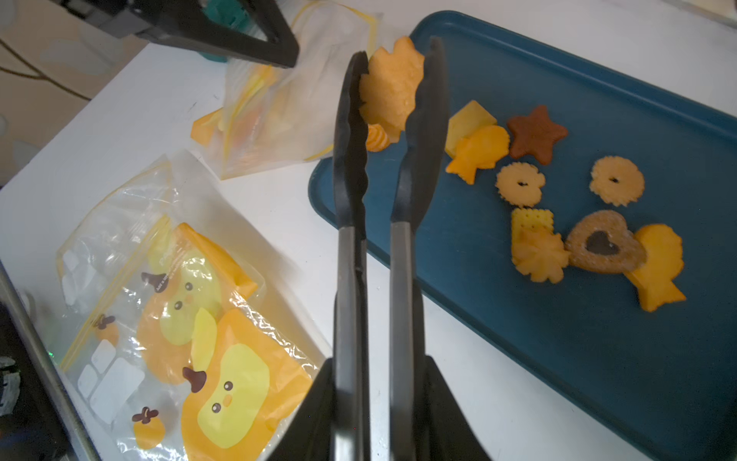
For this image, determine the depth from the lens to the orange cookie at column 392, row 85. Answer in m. Estimated at 0.122 m.
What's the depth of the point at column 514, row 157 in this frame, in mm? Estimated at 245 mm.
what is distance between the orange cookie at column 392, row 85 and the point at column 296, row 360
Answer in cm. Close to 21.0 cm.
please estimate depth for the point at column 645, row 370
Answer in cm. 19.8 cm, roughly.
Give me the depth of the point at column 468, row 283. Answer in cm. 23.2 cm, roughly.
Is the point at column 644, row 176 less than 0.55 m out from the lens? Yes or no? Yes
